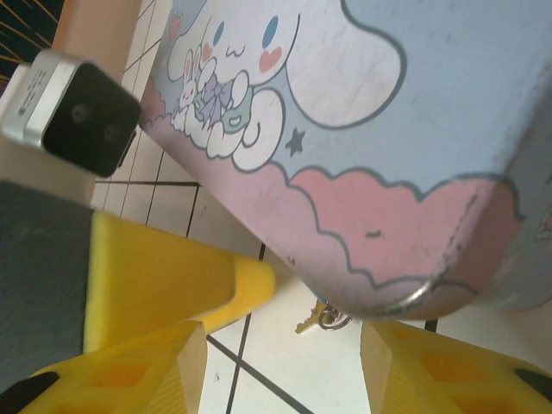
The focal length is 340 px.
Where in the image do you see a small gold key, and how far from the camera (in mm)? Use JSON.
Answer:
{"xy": [304, 324], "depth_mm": 156}

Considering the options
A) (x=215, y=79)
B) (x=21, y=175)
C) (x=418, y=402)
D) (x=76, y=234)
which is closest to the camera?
(x=418, y=402)

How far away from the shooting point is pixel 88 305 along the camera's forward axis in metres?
0.078

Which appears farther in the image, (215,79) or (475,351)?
(215,79)

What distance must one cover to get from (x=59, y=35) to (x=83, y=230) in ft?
2.326

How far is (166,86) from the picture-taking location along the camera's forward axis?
5.65 inches

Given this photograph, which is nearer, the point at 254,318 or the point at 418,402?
the point at 418,402

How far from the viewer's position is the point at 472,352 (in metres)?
0.069

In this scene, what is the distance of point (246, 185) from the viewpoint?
8.2cm

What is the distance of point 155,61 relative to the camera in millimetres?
165

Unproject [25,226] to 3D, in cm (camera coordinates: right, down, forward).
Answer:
(-6.1, 0.4, 8.3)

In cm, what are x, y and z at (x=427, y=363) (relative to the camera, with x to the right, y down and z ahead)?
(3.1, 3.1, 6.9)

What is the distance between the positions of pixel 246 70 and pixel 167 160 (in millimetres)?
266

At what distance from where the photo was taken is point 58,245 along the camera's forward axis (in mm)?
81

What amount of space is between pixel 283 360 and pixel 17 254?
12.1 centimetres

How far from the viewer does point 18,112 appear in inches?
5.38

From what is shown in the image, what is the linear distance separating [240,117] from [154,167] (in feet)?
0.983

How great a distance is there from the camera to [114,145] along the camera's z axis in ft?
0.538
